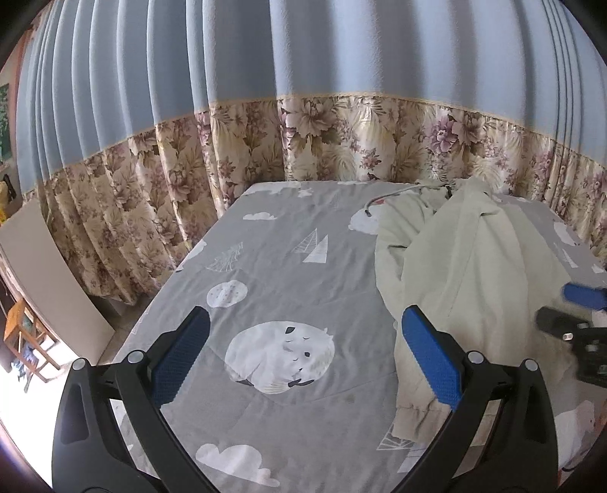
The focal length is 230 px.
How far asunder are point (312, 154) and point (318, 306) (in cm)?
49.1

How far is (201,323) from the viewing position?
0.320ft

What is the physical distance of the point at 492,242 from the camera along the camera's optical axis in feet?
0.608

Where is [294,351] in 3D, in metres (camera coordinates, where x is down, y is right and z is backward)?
(0.115, -0.009, -0.230)

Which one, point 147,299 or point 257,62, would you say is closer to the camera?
point 257,62

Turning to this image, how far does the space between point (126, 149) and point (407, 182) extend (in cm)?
106.3

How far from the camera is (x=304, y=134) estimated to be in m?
0.590

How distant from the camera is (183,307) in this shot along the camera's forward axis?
0.287 m

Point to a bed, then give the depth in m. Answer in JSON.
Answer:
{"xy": [287, 272], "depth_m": 0.336}

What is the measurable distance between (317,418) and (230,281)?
0.225 meters

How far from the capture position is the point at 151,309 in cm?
28.5

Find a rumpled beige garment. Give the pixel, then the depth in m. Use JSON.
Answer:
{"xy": [466, 272], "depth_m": 0.184}

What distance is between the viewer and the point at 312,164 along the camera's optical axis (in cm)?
65.4

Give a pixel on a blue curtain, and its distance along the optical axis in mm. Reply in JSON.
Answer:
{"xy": [304, 76], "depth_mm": 506}

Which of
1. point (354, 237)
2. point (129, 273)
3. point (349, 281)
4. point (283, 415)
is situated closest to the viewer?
point (283, 415)

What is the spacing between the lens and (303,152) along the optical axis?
24.24 inches

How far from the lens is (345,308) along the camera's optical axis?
274mm

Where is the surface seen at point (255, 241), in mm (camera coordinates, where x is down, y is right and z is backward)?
(-2, -84, -412)

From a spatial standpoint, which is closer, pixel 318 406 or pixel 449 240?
pixel 318 406

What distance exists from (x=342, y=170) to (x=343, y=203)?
0.753 feet
